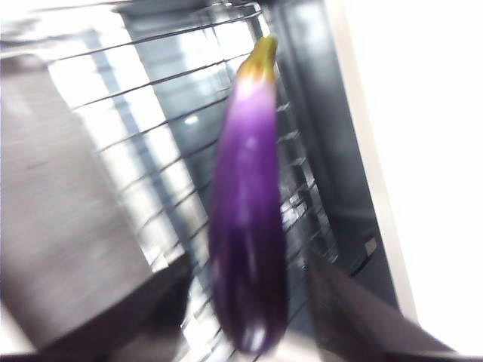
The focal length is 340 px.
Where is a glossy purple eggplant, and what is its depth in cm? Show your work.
Pixel: (247, 237)
Edges: (212, 196), (278, 194)
Apparent size = √((278 − 212)² + (196 − 194)²) = 66 px
Actual size ≈ 3.9 cm
Distance from the camera = focal length × actual size / apparent size = 340 × 3.9 / 66 = 20.1 cm
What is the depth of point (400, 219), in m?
0.143
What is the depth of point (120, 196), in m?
0.259
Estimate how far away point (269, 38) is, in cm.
21.2
